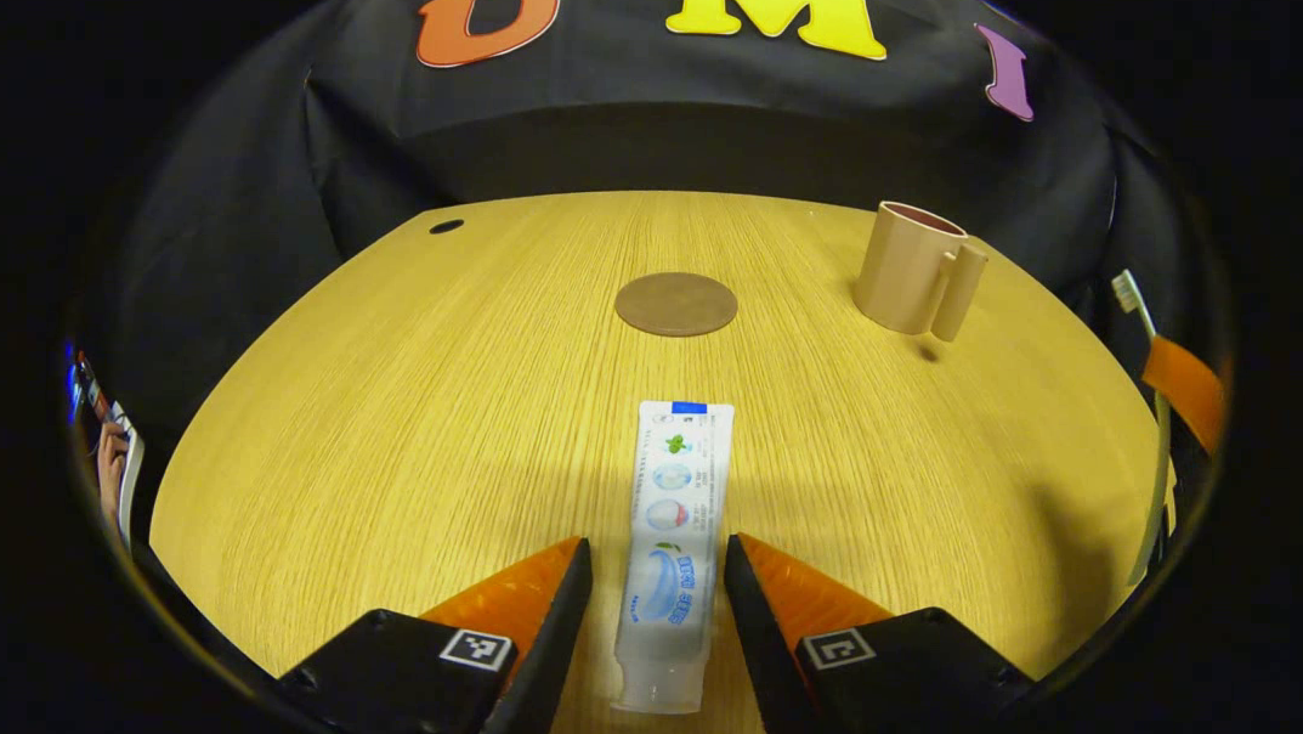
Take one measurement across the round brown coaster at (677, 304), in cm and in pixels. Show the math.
Physical span ≈ 9.9 cm
Edge pixels: (615, 305), (737, 305)
Span in pixels = 737 - 615 = 122 px
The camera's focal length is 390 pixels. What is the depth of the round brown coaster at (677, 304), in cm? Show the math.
Depth = focal length * physical span / span in pixels = 390 * 9.9 / 122 = 31.6 cm
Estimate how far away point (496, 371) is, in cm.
24.9
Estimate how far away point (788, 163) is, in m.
0.491
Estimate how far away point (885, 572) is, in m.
0.147
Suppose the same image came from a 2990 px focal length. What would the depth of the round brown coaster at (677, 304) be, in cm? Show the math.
Depth = focal length * physical span / span in pixels = 2990 * 9.9 / 122 = 242.6 cm
